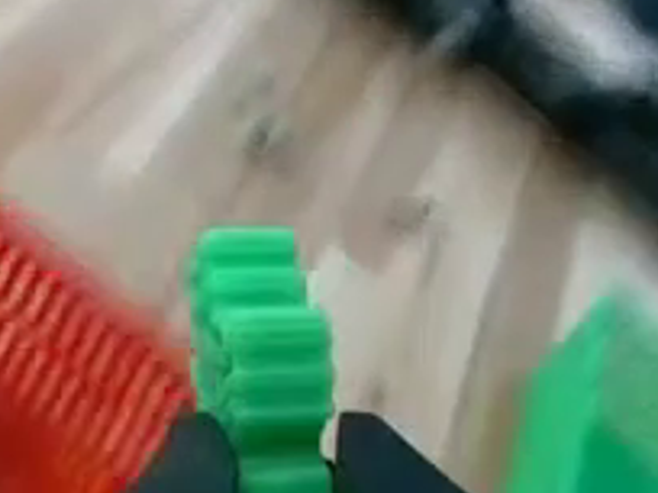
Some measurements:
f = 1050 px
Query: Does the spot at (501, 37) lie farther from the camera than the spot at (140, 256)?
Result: yes
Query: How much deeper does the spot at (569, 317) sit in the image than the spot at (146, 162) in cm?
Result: 12.5
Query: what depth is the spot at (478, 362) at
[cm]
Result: 50.7
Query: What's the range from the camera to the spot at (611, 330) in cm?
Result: 50.3
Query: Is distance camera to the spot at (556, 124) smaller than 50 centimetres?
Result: no
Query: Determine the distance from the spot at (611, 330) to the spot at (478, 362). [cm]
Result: 6.1
